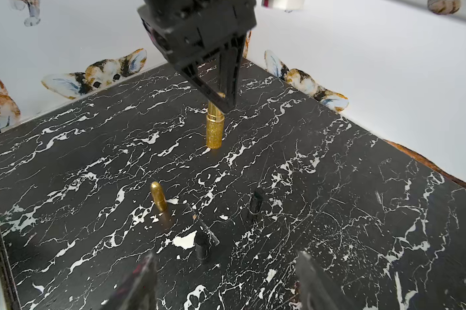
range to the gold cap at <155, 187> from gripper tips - 28.0 centimeters
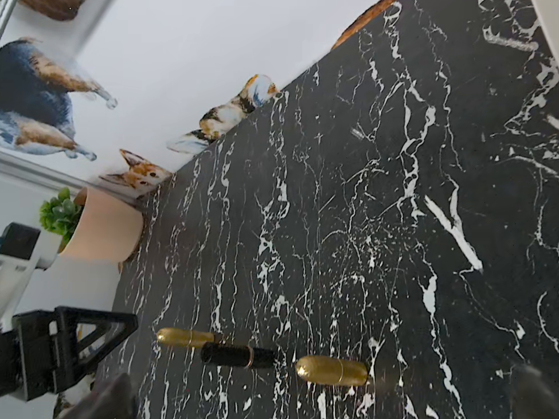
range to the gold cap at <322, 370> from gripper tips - 23.3 centimeters
